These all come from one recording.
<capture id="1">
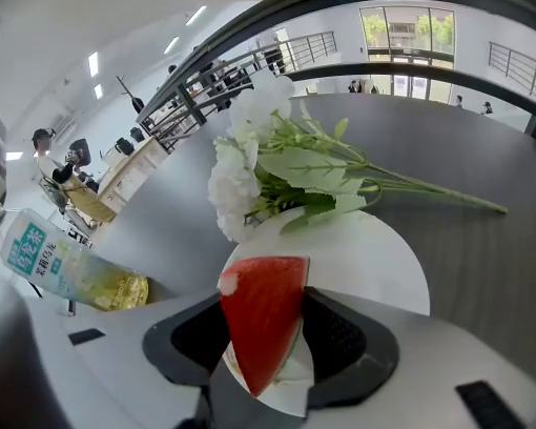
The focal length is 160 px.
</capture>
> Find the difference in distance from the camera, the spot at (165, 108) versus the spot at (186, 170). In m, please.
4.207
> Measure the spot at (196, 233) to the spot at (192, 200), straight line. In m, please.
0.080
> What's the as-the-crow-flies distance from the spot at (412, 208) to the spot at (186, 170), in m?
0.414
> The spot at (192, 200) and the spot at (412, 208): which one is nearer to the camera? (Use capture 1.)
spot at (412, 208)
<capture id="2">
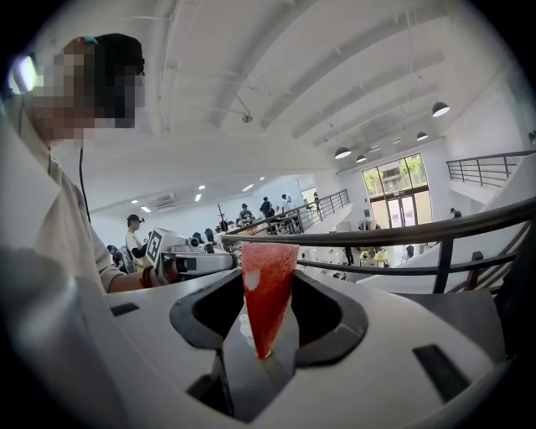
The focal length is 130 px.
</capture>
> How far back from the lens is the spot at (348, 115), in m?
3.351
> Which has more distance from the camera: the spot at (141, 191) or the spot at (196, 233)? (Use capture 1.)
spot at (141, 191)
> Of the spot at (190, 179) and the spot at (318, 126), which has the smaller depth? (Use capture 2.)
spot at (190, 179)
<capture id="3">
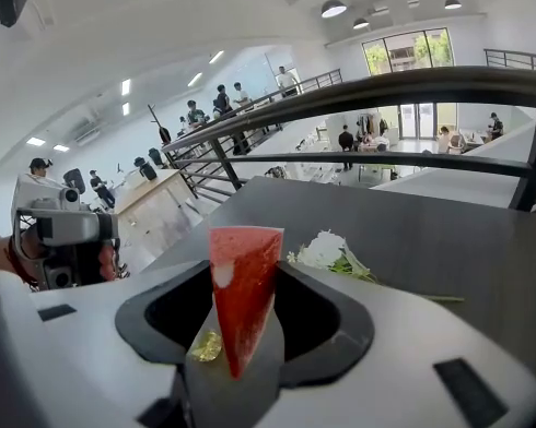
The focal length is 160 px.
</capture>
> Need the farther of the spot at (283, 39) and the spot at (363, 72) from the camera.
spot at (363, 72)
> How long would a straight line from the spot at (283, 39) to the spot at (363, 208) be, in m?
5.527
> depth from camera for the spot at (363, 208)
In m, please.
0.421
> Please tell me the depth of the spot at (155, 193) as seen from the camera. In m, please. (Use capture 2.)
2.017
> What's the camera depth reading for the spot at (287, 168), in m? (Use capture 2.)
4.272
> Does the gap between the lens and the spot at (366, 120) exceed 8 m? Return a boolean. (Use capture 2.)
false
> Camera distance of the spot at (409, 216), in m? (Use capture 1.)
0.118
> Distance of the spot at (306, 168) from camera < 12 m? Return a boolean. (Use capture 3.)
true
